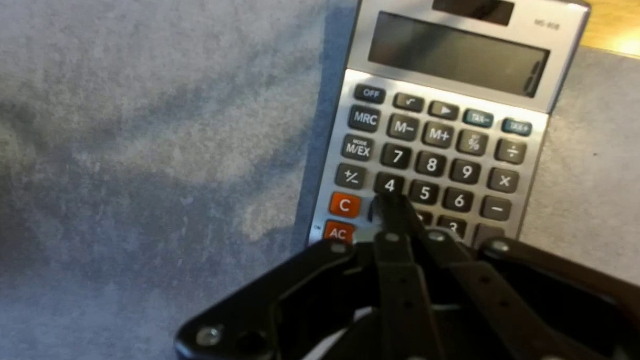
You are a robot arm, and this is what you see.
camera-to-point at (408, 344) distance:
73 millimetres
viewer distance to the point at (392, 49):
182 millimetres
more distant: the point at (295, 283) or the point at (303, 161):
the point at (303, 161)
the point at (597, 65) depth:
202 millimetres
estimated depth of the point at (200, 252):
200 millimetres
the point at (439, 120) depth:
186 millimetres
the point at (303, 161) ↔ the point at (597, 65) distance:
162 millimetres
